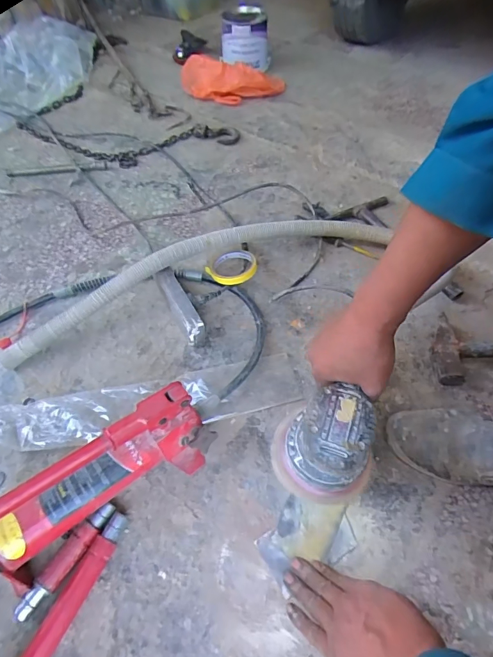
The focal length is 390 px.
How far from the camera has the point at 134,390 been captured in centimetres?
64.7

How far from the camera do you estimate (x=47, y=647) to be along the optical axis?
0.446m

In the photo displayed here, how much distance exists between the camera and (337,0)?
127.1 cm

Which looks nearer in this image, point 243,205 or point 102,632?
point 102,632

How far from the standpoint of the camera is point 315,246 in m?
0.842

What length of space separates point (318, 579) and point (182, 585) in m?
0.171

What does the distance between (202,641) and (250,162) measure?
0.993 m

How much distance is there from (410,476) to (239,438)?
0.253 m

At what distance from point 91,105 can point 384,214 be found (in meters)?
1.016

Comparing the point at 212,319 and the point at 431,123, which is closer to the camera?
the point at 212,319

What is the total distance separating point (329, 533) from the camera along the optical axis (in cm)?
52.8

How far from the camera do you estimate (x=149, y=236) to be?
0.878 meters

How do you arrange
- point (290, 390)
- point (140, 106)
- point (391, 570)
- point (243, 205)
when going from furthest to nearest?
point (140, 106) → point (243, 205) → point (290, 390) → point (391, 570)

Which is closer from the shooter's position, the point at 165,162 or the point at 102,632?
the point at 102,632

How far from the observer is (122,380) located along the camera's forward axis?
2.179 feet

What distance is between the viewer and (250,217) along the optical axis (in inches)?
35.62

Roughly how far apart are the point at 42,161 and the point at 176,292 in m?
0.694

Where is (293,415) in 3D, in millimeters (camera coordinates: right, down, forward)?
(74, 136, 617)

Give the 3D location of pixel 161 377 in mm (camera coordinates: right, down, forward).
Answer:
(-143, 82, 662)

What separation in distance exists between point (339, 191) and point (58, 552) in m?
0.887

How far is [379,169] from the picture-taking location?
0.964m

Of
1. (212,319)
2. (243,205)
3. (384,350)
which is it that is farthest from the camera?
(243,205)

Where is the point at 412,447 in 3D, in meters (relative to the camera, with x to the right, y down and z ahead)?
(0.234, 0.168, 0.557)
